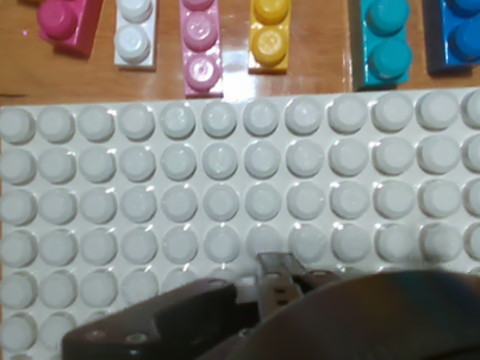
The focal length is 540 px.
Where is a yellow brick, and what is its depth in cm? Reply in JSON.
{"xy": [269, 2], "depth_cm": 40.1}
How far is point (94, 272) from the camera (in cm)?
40.6
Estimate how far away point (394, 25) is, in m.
0.377
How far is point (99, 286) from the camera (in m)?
0.403
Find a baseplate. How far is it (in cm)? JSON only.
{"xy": [293, 198], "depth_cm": 40.2}
